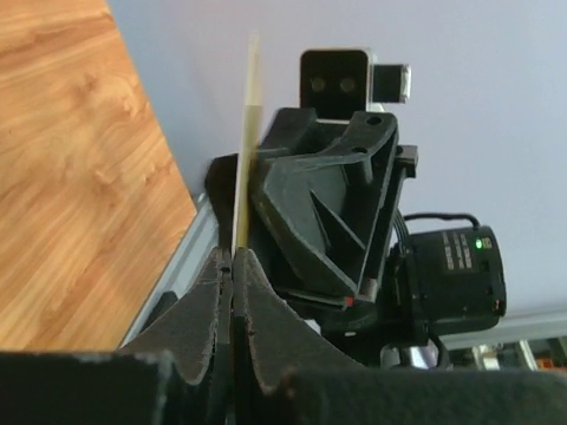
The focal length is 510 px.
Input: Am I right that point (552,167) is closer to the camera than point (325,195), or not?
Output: No.
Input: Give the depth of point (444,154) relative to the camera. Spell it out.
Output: Six hundred forty millimetres.
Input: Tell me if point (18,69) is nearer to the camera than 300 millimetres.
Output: No.
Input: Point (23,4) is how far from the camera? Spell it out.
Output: Four hundred four millimetres.
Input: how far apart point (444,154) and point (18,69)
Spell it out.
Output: Four hundred eighty-one millimetres.
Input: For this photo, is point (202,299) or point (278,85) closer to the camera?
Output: Point (202,299).
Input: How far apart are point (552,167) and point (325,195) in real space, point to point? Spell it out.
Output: Five hundred twenty millimetres.
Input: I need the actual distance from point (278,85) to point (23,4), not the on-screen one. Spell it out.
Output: Two hundred ninety-nine millimetres.
